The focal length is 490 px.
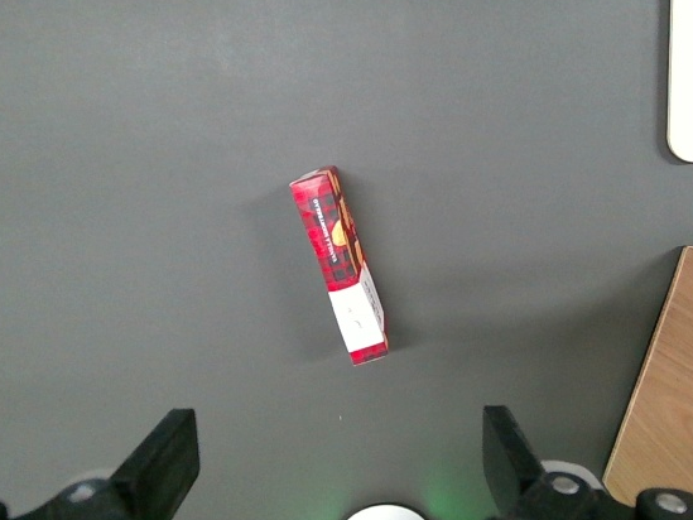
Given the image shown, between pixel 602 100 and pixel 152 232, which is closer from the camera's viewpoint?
pixel 602 100

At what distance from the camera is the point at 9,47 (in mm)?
574

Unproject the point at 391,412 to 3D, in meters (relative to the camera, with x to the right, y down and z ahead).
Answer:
(0.063, 0.210, 0.677)

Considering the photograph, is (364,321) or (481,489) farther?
(481,489)

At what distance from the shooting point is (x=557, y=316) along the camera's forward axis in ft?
2.08

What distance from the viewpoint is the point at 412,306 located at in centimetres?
63.8

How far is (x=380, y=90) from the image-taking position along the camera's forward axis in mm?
571

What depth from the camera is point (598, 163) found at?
583mm

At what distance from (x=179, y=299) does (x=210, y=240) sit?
0.298 feet

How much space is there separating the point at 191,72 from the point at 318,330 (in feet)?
1.15

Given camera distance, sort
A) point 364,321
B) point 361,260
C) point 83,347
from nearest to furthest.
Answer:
point 364,321 → point 361,260 → point 83,347

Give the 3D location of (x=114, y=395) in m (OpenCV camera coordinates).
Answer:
(-0.316, 0.185, 0.684)

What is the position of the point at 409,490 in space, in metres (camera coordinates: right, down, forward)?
(0.092, 0.334, 0.707)

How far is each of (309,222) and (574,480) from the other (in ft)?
1.43

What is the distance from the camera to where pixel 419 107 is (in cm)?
57.5

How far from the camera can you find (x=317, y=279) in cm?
63.3

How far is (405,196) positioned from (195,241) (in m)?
0.27

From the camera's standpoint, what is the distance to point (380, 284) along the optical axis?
63.2 cm

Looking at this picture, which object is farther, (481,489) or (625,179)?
(481,489)

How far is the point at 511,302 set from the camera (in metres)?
0.63

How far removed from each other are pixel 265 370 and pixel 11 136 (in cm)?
42.0

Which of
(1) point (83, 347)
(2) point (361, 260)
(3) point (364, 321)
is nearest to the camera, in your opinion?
(3) point (364, 321)

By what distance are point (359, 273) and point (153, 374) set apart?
1.081 ft
